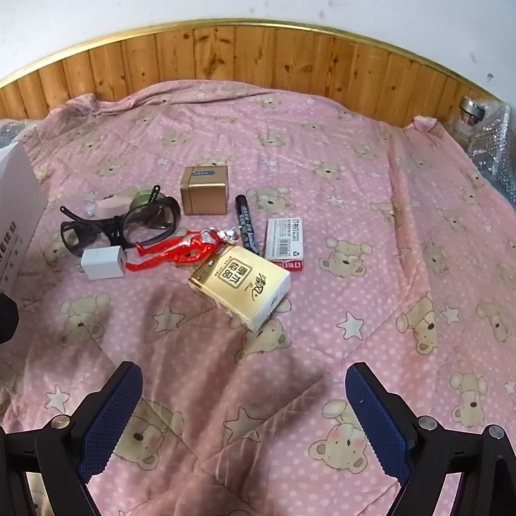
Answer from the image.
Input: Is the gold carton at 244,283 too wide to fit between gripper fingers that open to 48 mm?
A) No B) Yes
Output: B
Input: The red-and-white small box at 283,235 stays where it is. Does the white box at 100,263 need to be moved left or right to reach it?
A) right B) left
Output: A
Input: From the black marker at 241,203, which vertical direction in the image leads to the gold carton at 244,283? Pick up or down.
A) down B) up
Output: A
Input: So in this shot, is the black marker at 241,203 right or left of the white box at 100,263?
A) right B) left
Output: A
